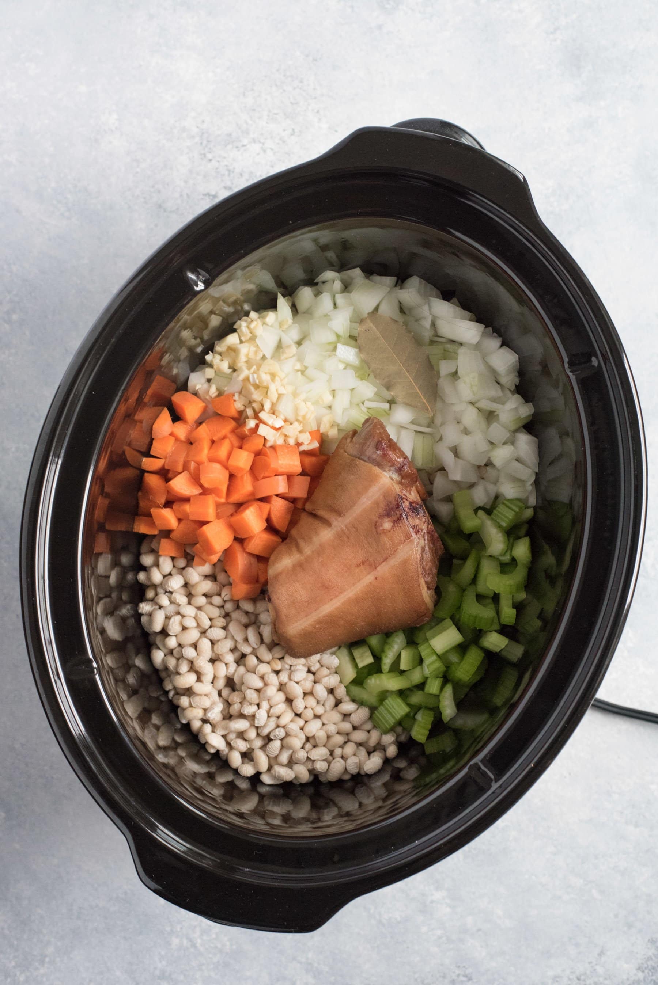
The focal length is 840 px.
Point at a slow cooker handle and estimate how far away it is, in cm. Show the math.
Pixel: (230, 892)
Endpoints: (136, 865), (329, 918)
Span in pixels = √((329 - 136)² + (918 - 865)²) = 200 px
Real span ≈ 9.1 cm
Distance from the camera = focal length × real span / span in pixels = 840 × 9.1 / 200 = 38.2 cm
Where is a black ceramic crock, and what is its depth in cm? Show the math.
Pixel: (145, 333)
Endpoints: (204, 912), (452, 126)
Span in pixels = √((452 - 204)² + (912 - 126)²) = 824 px
Real span ≈ 38.9 cm
Distance from the camera = focal length × real span / span in pixels = 840 × 38.9 / 824 = 39.7 cm
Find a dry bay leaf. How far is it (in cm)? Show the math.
Pixel: (398, 361)
Endpoints: (366, 316), (433, 412)
Span in pixels = √((433 - 366)² + (412 - 316)²) = 117 px
Real span ≈ 6.5 cm
Distance from the camera = focal length × real span / span in pixels = 840 × 6.5 / 117 = 46.7 cm
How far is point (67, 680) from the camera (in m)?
0.39
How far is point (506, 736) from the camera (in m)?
0.40
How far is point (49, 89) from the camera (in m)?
0.52
